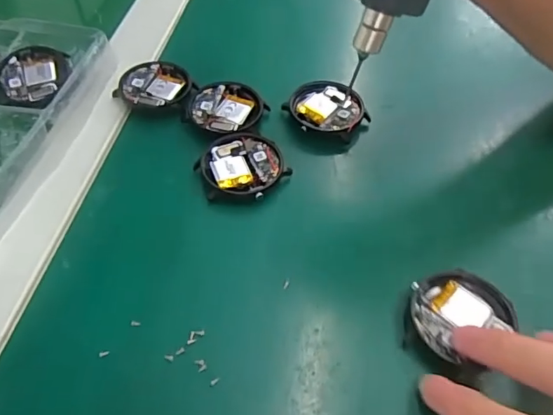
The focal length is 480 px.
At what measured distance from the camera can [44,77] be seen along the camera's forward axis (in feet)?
0.983

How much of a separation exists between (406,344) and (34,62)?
278 mm

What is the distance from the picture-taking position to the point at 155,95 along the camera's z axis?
0.297 m

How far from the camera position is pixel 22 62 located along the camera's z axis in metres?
0.306

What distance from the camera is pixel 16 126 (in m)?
0.283

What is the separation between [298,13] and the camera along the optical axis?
0.574 meters

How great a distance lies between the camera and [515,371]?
180 millimetres

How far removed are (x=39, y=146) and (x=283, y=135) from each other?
14.7cm

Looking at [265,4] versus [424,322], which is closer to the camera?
[424,322]

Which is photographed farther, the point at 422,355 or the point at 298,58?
the point at 298,58

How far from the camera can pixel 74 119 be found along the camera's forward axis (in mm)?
295

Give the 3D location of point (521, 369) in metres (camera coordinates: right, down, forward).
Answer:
(0.087, 0.058, 0.177)

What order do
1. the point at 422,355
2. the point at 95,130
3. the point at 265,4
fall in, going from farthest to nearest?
the point at 265,4 → the point at 95,130 → the point at 422,355

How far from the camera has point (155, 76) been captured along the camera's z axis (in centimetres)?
30.9

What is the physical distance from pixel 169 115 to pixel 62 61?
8.6cm

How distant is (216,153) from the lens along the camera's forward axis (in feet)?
0.890

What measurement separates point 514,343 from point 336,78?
19.57 inches

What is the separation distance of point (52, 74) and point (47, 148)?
5.5cm

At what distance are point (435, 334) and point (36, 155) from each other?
23.4cm

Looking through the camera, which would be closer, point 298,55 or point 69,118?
point 69,118

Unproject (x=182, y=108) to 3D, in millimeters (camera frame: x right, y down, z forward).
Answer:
(-58, -61, 293)

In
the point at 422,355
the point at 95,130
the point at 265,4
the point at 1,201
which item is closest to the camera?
the point at 422,355

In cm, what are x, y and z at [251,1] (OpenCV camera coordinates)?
(-2.9, -23.7, 55.3)
